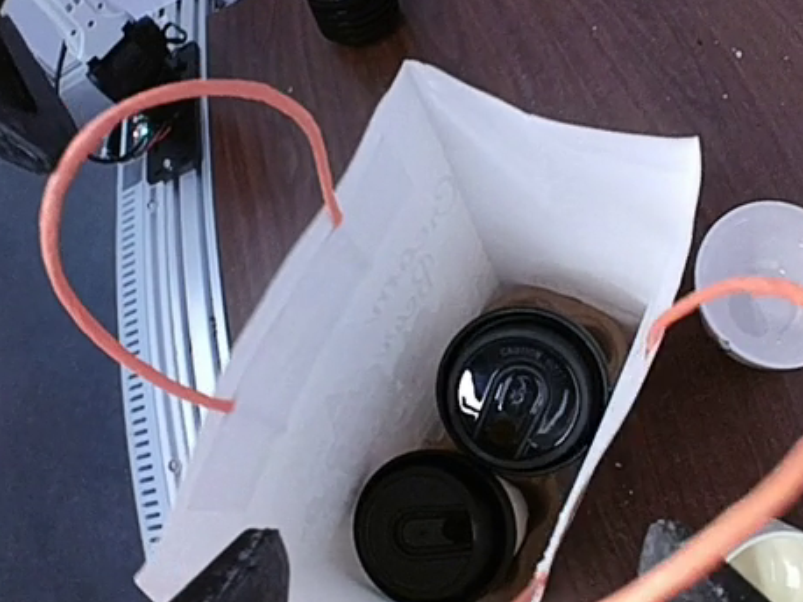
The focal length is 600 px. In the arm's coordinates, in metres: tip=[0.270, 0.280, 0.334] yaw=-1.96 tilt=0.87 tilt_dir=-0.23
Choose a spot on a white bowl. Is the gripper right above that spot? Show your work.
White bowl: pixel (772, 239)
Spot straight below the gripper: (553, 522)
Offset right in the picture ≈ 0.174 m
Offset up in the picture ≈ 0.178 m
Picture right, in the arm's axes = (cos(yaw), sin(yaw)) = (cos(-1.96), sin(-1.96)) = (-0.379, -0.925)
Picture up, in the arm's axes = (-sin(yaw), cos(yaw)) = (0.925, -0.379)
Move = offset right × picture right + offset up × picture up = 0.174 × (-0.379, -0.925) + 0.178 × (0.925, -0.379) = (0.099, -0.228) m
Target = tip + move = (0.270, 0.280) + (0.099, -0.228) = (0.369, 0.052) m
Distance to move = √(0.099² + (-0.228)²) = 0.249 m
Lined up (within 0.02 m)? 0.249 ≥ 0.02, so no
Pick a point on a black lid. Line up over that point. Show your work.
Black lid: pixel (433, 516)
Spot straight below the gripper: (553, 522)
Offset right in the picture ≈ -0.053 m
Offset up in the picture ≈ 0.008 m
Picture right, in the arm's axes = (cos(yaw), sin(yaw)) = (cos(-1.96), sin(-1.96)) = (-0.379, -0.925)
Picture up, in the arm's axes = (-sin(yaw), cos(yaw)) = (0.925, -0.379)
Move = offset right × picture right + offset up × picture up = -0.053 × (-0.379, -0.925) + 0.008 × (0.925, -0.379) = (0.027, 0.046) m
Target = tip + move = (0.270, 0.280) + (0.027, 0.046) = (0.297, 0.326) m
Distance to move = √(0.027² + 0.046²) = 0.053 m
Lined up before moving (within 0.02 m)? 0.053 ≥ 0.02, so no
